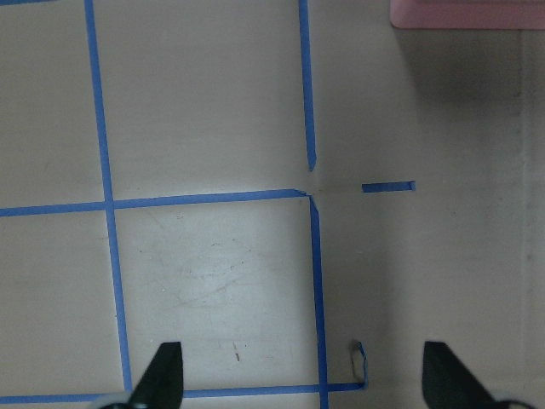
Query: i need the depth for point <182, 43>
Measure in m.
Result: That's 0.444 meters.
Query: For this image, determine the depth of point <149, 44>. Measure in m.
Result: Maybe 0.445 meters.
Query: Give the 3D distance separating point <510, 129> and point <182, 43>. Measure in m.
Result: Around 0.380 meters, point to point.
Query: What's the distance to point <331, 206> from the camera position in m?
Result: It's about 0.457 meters away.
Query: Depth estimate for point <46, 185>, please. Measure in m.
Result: Looks like 0.465 meters.
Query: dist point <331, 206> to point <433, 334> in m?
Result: About 0.195 meters apart.
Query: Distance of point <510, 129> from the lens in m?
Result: Point <510, 129> sits about 0.441 meters away.
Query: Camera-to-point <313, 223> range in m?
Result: The camera is 0.460 meters from point <313, 223>.
